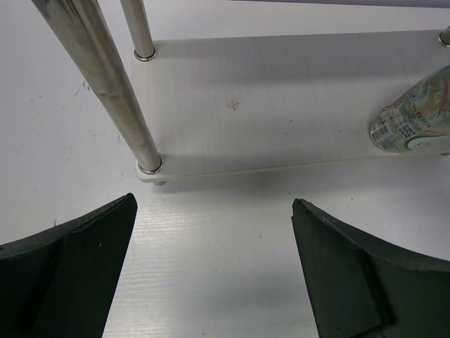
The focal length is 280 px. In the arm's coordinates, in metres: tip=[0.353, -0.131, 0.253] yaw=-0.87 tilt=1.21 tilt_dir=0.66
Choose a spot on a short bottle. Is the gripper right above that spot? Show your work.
Short bottle: pixel (415, 113)
Spot straight below the gripper: (200, 239)
Gap right in the image: about 0.214 m
Gap up in the image: about 0.119 m
Image right, in the arm's axes = (cos(yaw), sin(yaw)) = (cos(-0.87), sin(-0.87)) = (0.645, -0.764)
Image up, in the arm's axes = (-sin(yaw), cos(yaw)) = (0.764, 0.645)
Move = gap right * image right + gap up * image up = 0.214 * (0.645, -0.764) + 0.119 * (0.764, 0.645) = (0.229, -0.087) m
Goal = tip + move = (0.353, -0.131) + (0.229, -0.087) = (0.582, -0.218) m
Distance to move = sqrt(0.229^2 + (-0.087)^2) = 0.245 m
Lined up (within 0.02 m)? 0.245 >= 0.02, so no
